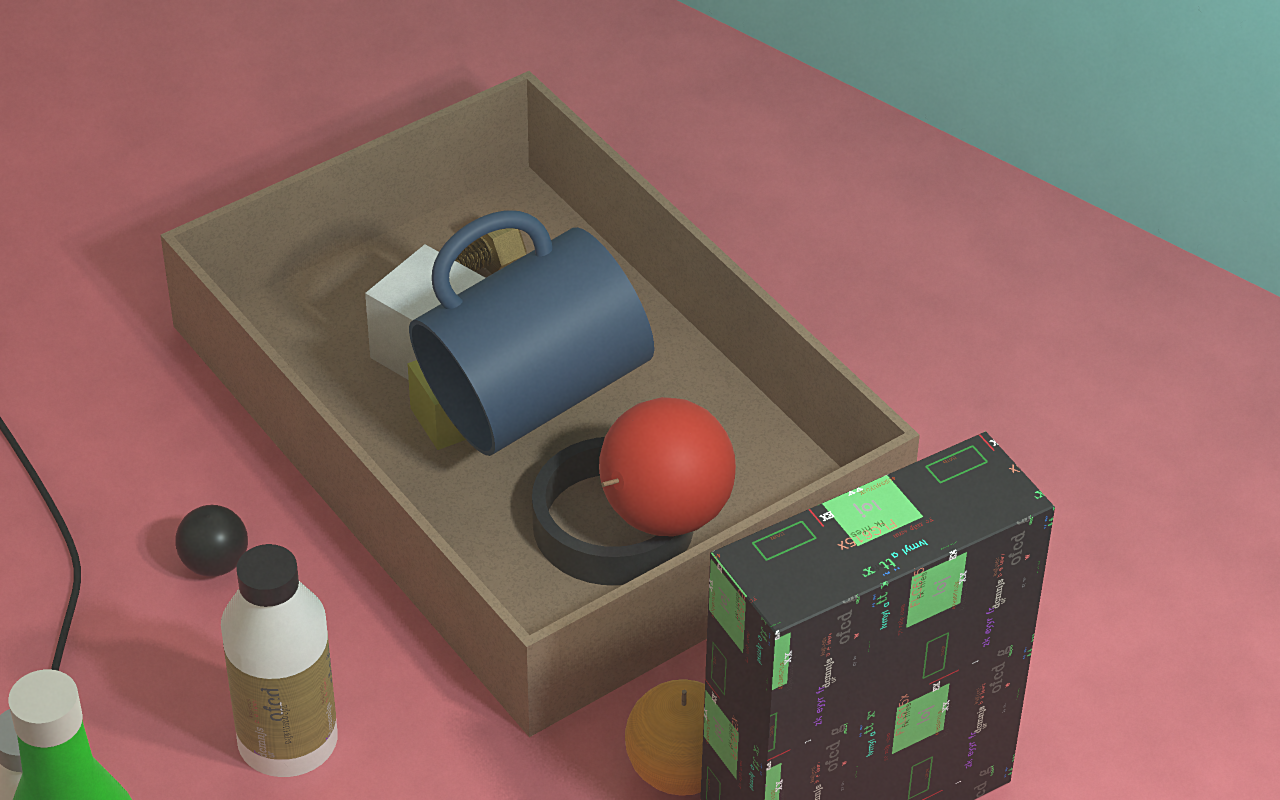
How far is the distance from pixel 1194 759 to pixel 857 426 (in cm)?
26.5

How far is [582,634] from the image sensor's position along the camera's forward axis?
1.558m

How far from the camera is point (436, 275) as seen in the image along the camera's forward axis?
5.365ft

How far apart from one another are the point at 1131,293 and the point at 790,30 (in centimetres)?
30.3

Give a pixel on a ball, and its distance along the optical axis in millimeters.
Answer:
[211,540], 1636 millimeters

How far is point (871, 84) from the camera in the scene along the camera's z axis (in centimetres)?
195.0

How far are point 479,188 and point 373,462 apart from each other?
12.35 inches

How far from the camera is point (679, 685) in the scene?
5.071 ft

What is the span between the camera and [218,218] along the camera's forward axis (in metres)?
1.760

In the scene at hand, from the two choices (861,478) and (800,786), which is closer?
(800,786)

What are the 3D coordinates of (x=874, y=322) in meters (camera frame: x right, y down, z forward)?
(0.142, -0.047, 1.809)

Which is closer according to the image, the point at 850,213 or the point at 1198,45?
the point at 1198,45

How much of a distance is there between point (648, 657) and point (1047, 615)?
224 mm

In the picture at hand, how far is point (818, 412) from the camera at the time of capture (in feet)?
5.629

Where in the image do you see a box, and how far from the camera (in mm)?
(878,638), 1408 mm

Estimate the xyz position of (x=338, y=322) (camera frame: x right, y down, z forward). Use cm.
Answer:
(-18.1, -4.7, 180.0)

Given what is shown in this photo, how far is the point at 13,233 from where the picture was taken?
73.10 inches

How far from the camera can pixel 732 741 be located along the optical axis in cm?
145.9

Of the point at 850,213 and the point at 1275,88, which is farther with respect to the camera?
the point at 850,213
